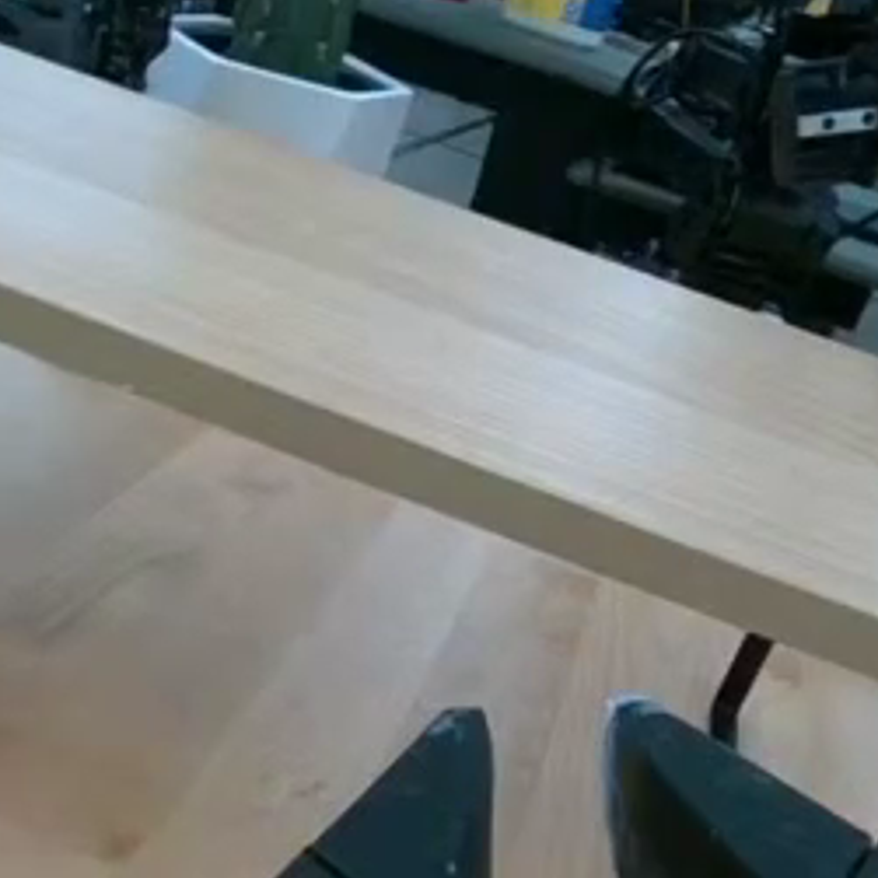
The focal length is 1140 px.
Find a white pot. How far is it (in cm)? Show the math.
Position in the image: (330, 120)
Endpoints: (168, 45), (401, 131)
Size in the image = √((401 − 168)² + (131 − 45)²) = 248 px
True size ≈ 12.9 cm
Distance from the camera = focal length × true size / size in the image = 1140 × 12.9 / 248 = 59.3 cm
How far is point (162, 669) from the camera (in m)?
0.358
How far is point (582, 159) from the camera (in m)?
1.034
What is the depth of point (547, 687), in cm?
41.2
